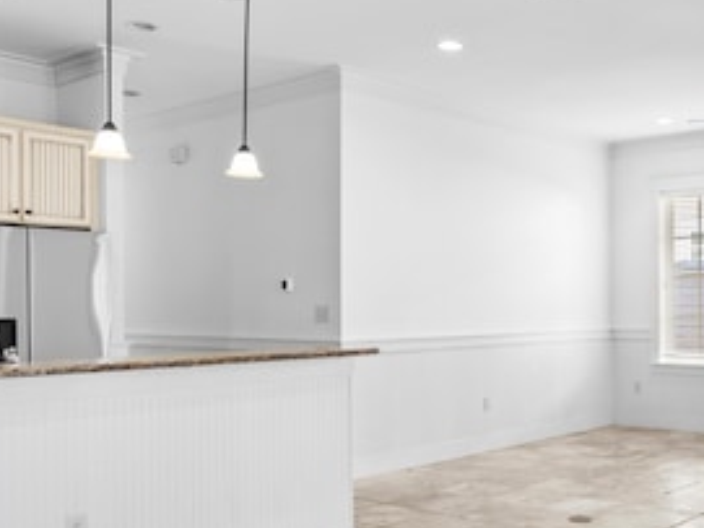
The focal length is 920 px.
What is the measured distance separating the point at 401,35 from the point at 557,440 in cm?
405

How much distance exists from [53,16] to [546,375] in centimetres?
491

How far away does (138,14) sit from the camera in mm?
5583

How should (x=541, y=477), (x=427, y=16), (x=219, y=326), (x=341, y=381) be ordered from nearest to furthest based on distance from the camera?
(x=341, y=381) < (x=427, y=16) < (x=541, y=477) < (x=219, y=326)

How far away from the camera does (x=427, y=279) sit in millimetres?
7182

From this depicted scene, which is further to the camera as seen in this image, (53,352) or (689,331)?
(689,331)

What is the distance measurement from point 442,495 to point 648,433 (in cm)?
327

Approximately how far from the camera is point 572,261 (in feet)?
28.2

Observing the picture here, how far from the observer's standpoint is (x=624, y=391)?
29.3 ft

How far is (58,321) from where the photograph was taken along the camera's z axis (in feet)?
19.4

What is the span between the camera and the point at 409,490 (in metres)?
6.13

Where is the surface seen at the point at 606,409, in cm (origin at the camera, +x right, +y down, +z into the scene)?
(255, 147, 896)

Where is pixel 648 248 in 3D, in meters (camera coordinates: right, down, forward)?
(2.90, -0.16, 8.73)

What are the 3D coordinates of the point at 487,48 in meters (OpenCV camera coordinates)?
(0.88, -1.38, 5.94)

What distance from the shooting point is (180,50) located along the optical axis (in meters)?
6.32

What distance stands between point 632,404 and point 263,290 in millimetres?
3991

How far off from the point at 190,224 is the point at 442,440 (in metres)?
2.68

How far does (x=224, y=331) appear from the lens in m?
7.49

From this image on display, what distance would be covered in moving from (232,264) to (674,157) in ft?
13.9

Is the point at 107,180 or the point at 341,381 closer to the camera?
the point at 341,381

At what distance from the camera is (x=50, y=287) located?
591 centimetres

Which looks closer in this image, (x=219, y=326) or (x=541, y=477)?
(x=541, y=477)

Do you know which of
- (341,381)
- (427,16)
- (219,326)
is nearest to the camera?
(341,381)
